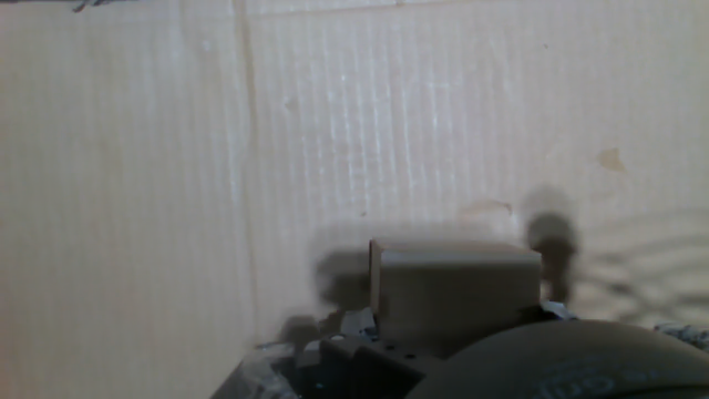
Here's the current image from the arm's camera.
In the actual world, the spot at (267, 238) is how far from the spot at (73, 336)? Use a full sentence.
The 3D distance between the spot at (267, 238) and the spot at (73, 336) comes to 0.114 m.
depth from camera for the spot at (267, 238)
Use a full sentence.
Seen from the camera, the spot at (267, 238) lies at a depth of 0.270 m.
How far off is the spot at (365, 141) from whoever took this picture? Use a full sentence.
From the lens, the spot at (365, 141) is about 0.270 m away.
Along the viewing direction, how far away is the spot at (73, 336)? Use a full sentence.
The depth at the spot at (73, 336) is 0.267 m.
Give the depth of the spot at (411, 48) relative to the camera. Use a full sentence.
From the lens, the spot at (411, 48) is about 0.269 m away.
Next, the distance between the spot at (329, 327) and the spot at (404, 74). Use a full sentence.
The distance from the spot at (329, 327) to the spot at (404, 74) is 0.142 m.
